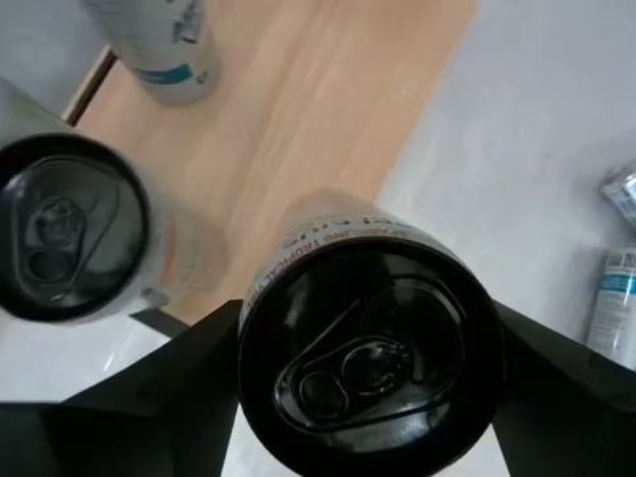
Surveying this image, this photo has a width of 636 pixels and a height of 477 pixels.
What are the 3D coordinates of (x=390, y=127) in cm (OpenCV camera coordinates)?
(4.8, -7.4, 28.8)

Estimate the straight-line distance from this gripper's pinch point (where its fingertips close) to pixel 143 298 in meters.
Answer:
0.070

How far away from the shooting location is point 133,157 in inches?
10.61

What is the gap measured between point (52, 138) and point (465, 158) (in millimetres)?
403

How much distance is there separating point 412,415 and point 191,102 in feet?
0.803

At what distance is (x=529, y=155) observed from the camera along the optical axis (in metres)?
0.452

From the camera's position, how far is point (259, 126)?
280mm

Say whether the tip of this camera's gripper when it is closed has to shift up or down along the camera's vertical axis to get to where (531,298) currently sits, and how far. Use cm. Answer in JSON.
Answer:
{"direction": "down", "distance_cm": 4.1}

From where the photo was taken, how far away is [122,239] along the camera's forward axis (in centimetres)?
11.7

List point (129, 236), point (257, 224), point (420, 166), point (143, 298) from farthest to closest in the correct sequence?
point (420, 166), point (257, 224), point (143, 298), point (129, 236)

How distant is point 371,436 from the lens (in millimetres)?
88

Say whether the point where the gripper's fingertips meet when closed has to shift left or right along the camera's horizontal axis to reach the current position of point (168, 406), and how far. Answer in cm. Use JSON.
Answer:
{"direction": "left", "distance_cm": 2.9}

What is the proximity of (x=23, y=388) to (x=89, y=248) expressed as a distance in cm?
37.1

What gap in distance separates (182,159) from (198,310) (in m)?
0.097

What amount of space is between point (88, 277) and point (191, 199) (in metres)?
0.163

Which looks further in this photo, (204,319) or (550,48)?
(550,48)

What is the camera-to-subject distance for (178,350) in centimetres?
7.5

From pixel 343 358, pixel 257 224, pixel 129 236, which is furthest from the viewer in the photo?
pixel 257 224

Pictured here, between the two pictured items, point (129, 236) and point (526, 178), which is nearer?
point (129, 236)

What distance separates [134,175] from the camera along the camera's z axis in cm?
11.7

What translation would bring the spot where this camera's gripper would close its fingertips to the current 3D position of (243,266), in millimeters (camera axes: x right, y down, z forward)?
(-55, -2, 160)

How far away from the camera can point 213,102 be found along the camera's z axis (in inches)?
10.99

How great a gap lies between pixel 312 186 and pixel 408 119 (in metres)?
0.080

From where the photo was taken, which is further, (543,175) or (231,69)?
(543,175)

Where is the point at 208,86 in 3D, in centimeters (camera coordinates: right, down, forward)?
(-7.0, -9.7, 27.2)

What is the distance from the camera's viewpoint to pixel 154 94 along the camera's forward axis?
0.853ft

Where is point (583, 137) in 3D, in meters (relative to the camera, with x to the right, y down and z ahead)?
(0.283, -0.108, 0.460)
